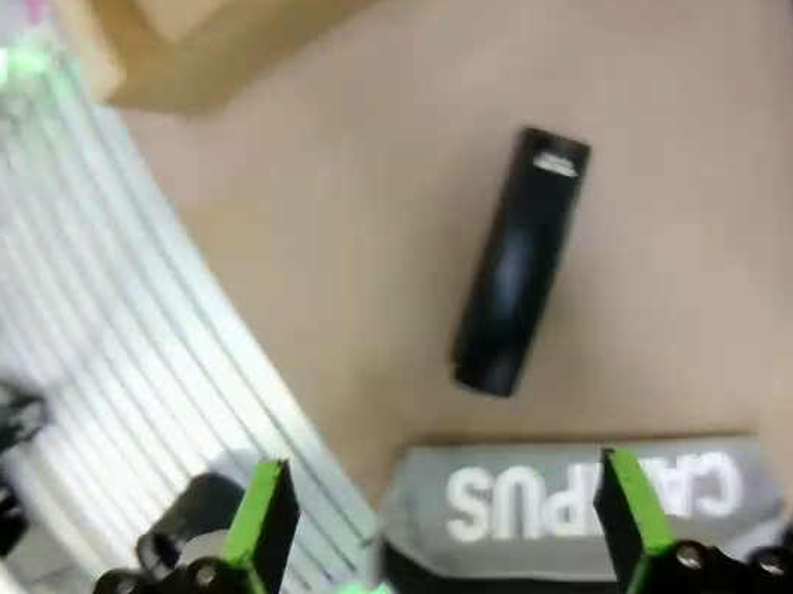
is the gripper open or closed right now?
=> it's open
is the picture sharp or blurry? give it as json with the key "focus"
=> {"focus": "blurry"}
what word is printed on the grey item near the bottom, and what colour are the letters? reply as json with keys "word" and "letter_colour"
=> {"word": "campus", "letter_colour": "white"}
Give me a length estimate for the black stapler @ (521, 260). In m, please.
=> about 0.110 m
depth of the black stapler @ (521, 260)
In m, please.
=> about 0.210 m
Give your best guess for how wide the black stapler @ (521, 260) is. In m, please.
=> about 0.030 m
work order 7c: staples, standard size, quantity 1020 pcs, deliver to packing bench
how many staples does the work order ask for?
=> the work order asks for 1020 pcs of staples.
